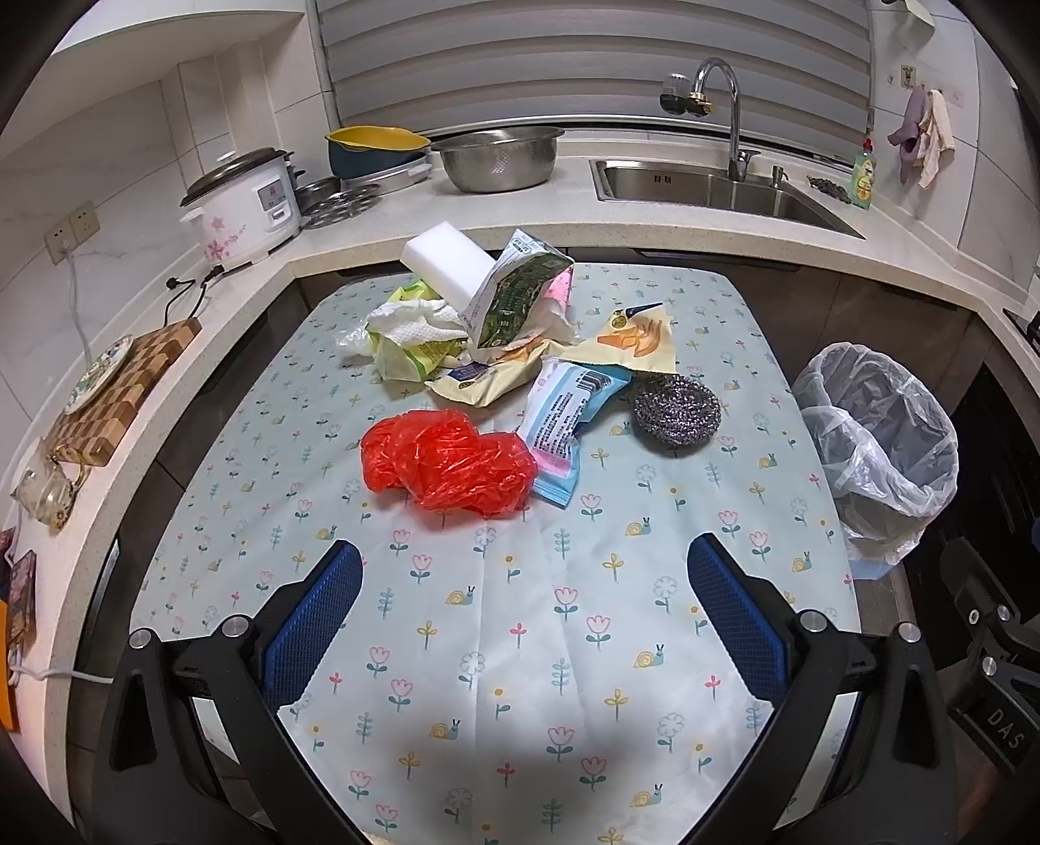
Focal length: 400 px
<question>Hey, which is nearer the camera, the red plastic bag near <428, 453> or the white flower-printed rice cooker?</question>
<answer>The red plastic bag.</answer>
<question>Can I get the width of the red plastic bag near <428, 453>?</question>
<answer>About 69 millimeters.</answer>
